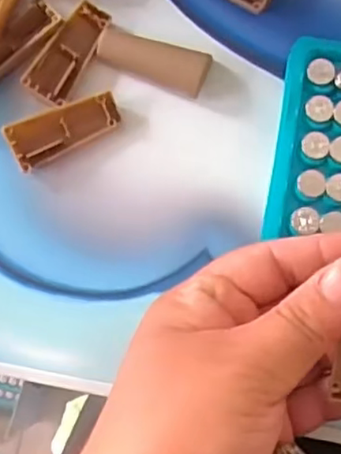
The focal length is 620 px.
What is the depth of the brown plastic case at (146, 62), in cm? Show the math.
Opposite edges: (100, 35), (206, 78)
True size ≈ 5.1 cm
Size in pixels = √((206 − 100)² + (78 − 35)²) = 114 px
Depth = focal length × true size ÷ size in pixels = 620 × 5.1 ÷ 114 = 27.7 cm
